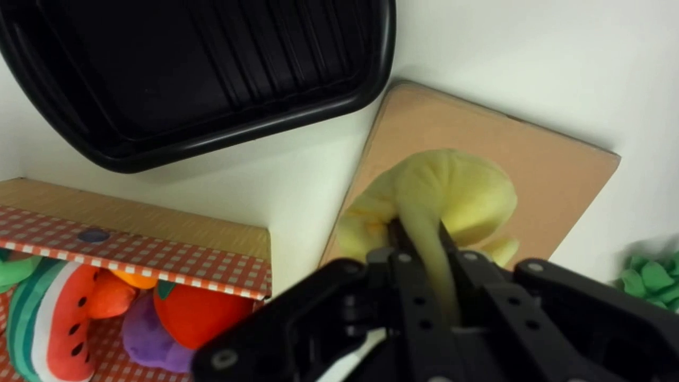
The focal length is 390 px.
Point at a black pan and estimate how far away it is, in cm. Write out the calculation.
Position in the image: (212, 68)
Edge pixels: (20, 87), (383, 87)
Apparent size = 383 - 20 = 363 px
True size: about 24.8 cm
Distance = focal length * true size / apparent size = 390 * 24.8 / 363 = 26.6 cm
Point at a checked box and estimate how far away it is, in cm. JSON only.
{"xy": [170, 257], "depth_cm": 26.0}
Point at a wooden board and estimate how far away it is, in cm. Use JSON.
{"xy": [552, 175], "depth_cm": 28.5}
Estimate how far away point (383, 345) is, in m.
0.093
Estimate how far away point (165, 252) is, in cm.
26.5
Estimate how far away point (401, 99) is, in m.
0.268
